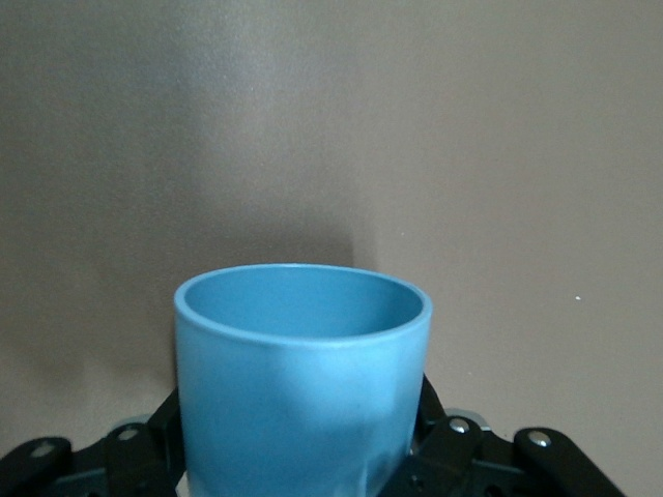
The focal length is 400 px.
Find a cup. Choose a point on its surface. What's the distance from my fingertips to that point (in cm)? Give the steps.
Where the fingertips would meet: at (307, 395), depth ≈ 16.4 cm
Cup: at (303, 356), depth ≈ 9.2 cm
Ahead = object depth − fingertip depth = 9.2 − 16.4 = -7.2 cm
Right of the fingertips ≈ 0.4 cm
Down from the fingertips ≈ -3.5 cm
Total distance = √(ahead² + right² + down²) = √((-7.2)² + 0.4² + (-3.5)²) = 8.0 cm
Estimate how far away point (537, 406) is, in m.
0.210
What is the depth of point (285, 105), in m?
0.169
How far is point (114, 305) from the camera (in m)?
0.155
